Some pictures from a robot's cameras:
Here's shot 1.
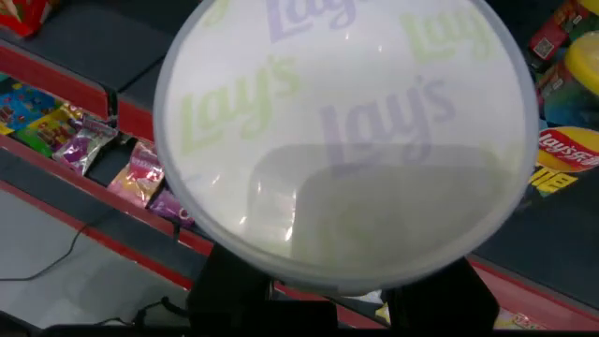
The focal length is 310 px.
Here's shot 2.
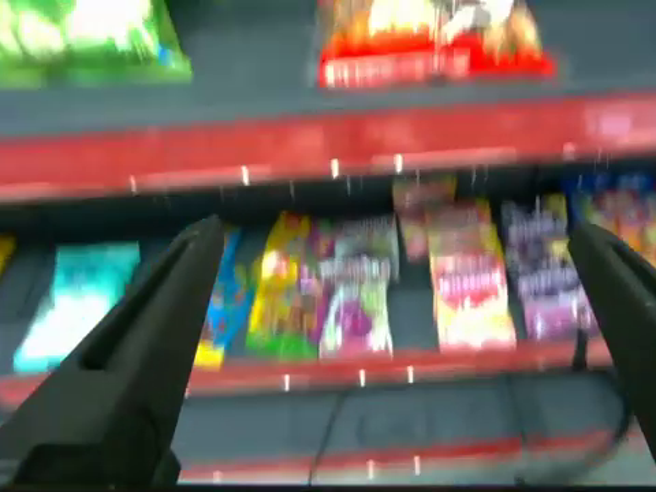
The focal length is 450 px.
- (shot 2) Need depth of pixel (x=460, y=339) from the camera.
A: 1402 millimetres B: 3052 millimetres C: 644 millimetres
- C
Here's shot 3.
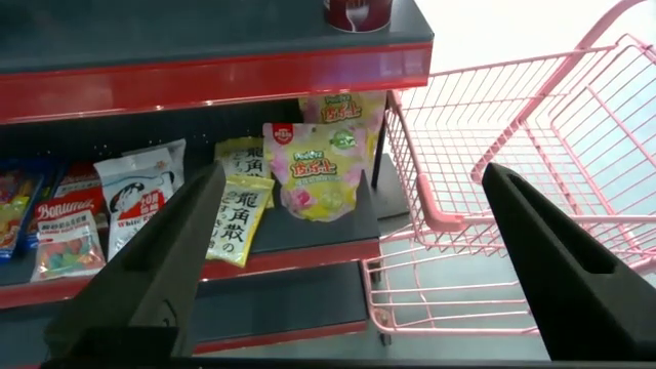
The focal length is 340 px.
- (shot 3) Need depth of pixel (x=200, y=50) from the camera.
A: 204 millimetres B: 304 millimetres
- B
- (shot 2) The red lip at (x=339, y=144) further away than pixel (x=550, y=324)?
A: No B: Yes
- A
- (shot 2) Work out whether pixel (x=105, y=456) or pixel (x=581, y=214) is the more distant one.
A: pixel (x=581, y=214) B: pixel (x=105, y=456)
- A
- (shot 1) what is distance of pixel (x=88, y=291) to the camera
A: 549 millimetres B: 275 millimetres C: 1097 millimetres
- C
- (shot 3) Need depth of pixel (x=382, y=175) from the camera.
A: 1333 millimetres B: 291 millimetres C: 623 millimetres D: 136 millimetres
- A
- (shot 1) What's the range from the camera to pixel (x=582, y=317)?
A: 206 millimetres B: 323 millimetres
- B
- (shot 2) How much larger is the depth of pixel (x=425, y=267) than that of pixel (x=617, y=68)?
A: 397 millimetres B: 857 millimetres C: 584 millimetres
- A
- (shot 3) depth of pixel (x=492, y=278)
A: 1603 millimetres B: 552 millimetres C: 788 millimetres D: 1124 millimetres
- D
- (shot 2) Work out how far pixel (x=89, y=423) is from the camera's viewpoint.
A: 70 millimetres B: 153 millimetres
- A
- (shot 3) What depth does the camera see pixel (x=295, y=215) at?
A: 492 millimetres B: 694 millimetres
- B
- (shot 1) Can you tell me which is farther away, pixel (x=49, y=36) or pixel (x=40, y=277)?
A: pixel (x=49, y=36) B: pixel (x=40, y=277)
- B
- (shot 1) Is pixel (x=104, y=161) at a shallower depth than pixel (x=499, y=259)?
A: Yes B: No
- B
